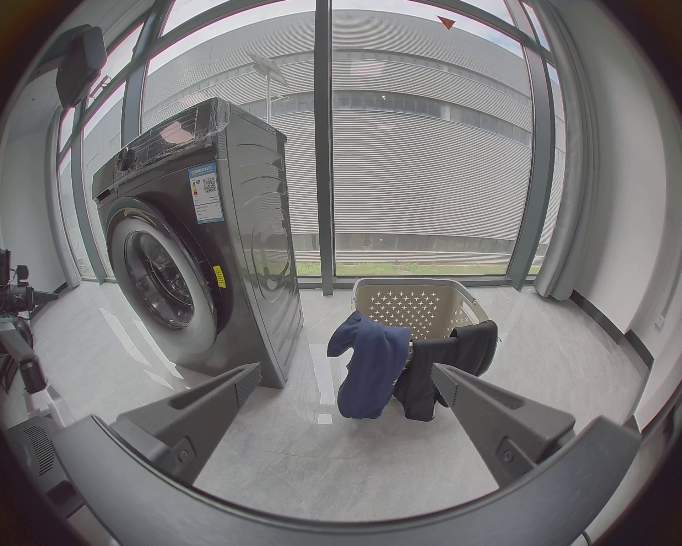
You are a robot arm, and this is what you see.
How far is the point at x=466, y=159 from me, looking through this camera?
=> The camera is 34.7 inches from the point at x=466, y=159.
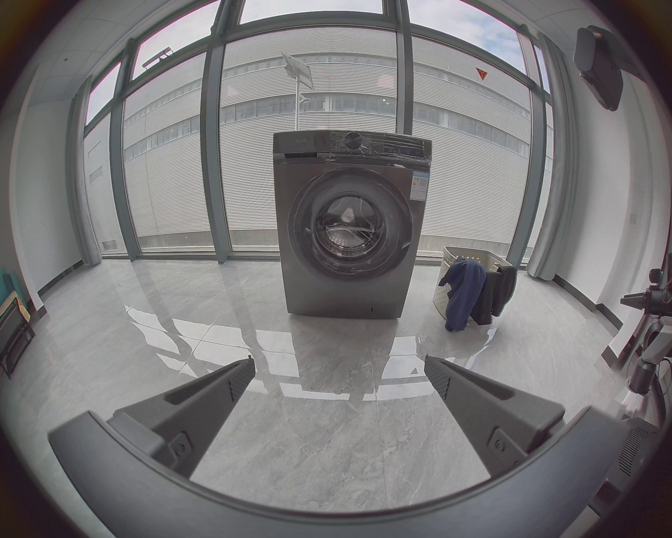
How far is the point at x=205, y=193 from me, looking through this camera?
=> The camera is 47.3 inches from the point at x=205, y=193.
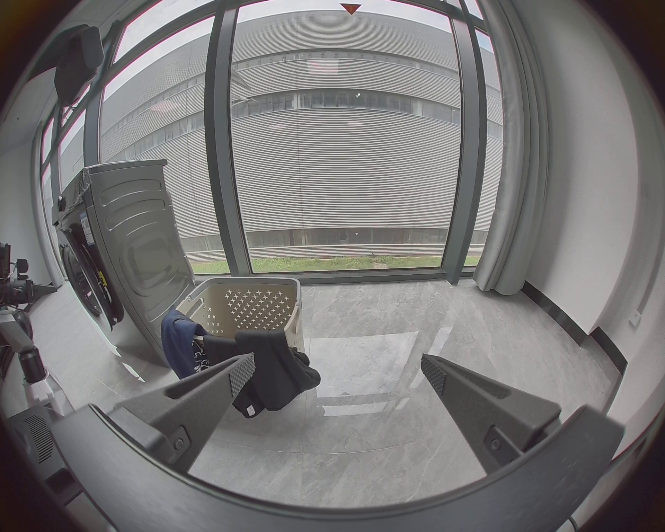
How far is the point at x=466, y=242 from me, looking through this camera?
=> The camera is 39.5 inches from the point at x=466, y=242.
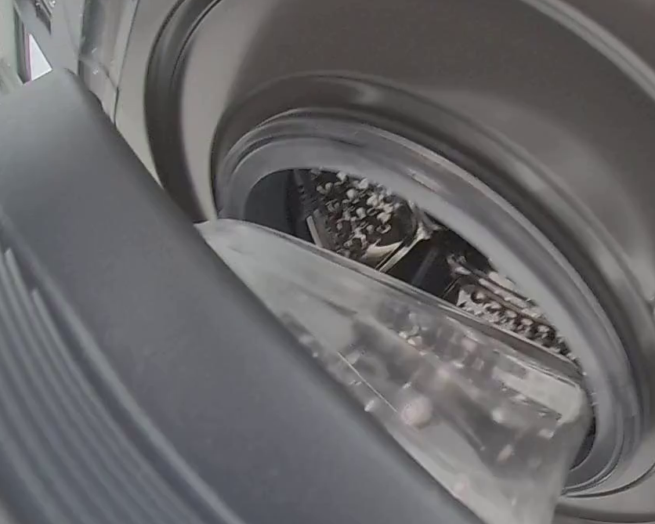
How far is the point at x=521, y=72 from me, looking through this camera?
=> The camera is 3.8 inches from the point at x=521, y=72.
